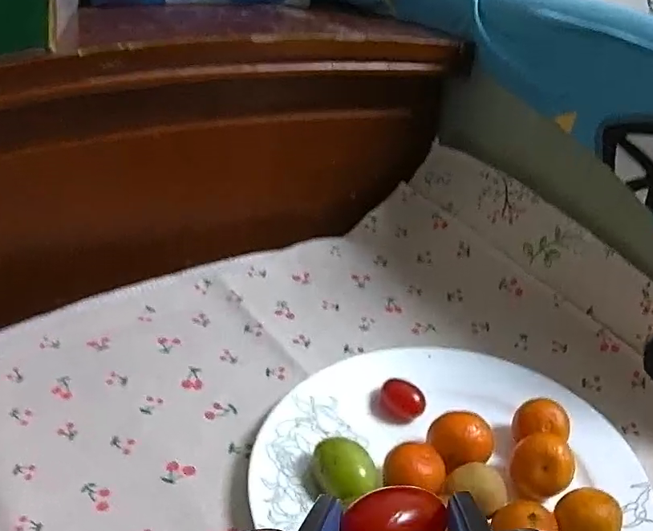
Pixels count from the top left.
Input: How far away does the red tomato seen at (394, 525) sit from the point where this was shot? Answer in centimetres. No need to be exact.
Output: About 13 centimetres.
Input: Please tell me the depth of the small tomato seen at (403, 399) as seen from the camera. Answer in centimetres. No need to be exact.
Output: Approximately 31 centimetres.
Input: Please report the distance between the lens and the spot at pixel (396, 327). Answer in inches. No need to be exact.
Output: Roughly 16 inches from the viewpoint.
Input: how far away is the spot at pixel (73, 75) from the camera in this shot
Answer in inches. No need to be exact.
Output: 13 inches or so.
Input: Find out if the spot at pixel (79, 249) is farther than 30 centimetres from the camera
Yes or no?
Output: Yes.
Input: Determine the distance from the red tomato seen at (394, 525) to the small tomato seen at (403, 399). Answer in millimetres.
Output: ~181 millimetres
